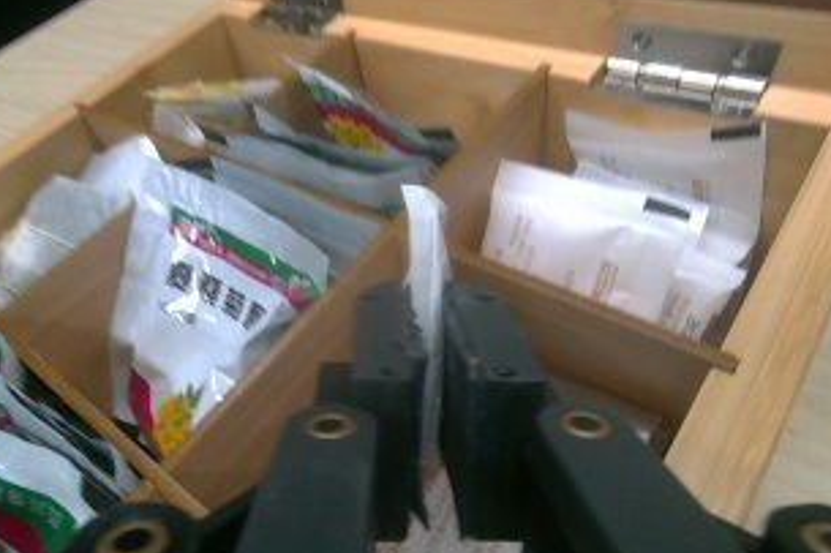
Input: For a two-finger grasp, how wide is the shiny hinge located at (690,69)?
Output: 0.018 m
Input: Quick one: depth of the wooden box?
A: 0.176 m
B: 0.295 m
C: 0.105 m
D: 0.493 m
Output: A
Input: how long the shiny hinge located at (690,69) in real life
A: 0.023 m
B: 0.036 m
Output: B
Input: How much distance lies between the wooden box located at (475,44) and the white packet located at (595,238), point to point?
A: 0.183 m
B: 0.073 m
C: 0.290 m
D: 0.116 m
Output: B
